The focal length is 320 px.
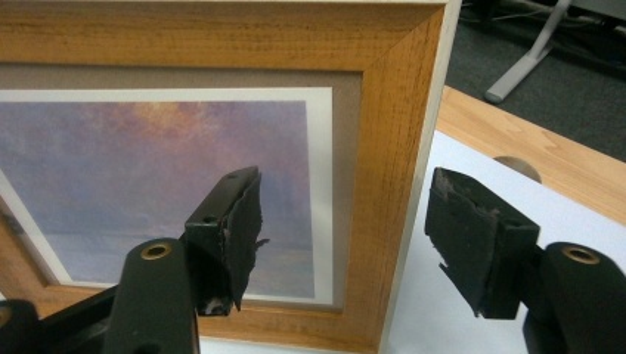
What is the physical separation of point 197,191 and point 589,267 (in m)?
0.102

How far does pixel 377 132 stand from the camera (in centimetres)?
8.8

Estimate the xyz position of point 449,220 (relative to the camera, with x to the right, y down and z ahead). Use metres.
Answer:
(0.038, 0.012, 0.089)

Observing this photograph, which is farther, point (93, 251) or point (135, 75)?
point (93, 251)

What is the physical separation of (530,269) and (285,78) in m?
0.081

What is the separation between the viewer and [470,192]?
8.4cm

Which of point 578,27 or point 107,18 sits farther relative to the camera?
point 578,27

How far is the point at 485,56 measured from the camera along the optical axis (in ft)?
4.768

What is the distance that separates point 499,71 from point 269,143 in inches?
62.77

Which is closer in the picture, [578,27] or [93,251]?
[93,251]

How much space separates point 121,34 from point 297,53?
48mm

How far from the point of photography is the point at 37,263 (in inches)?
6.12

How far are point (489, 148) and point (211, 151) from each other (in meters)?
0.325

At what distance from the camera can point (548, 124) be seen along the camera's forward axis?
3.921ft

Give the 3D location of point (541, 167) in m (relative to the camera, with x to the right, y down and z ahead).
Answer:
(0.228, -0.009, 0.318)

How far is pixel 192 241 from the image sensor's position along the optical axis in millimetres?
64

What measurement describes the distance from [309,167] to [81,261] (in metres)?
0.125

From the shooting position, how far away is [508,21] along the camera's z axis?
1626 millimetres

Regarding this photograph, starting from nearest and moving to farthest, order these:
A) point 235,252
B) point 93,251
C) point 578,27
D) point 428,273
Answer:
point 235,252 < point 93,251 < point 428,273 < point 578,27

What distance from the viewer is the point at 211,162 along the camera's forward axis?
96mm

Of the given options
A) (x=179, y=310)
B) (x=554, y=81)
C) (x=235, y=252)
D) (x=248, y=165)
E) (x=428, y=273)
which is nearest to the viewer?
(x=179, y=310)

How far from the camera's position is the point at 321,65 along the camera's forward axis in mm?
96

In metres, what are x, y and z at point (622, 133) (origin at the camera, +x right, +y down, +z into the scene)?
(1.124, -0.156, 1.158)
